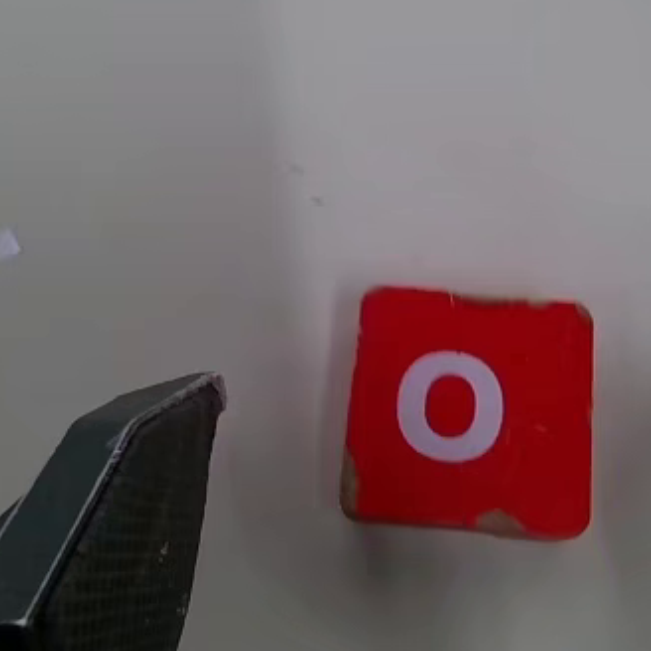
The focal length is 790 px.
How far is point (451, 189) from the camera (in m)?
0.123
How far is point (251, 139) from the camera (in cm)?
12.8
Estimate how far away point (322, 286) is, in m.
0.118
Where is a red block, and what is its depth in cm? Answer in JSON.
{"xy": [471, 397], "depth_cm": 10.4}
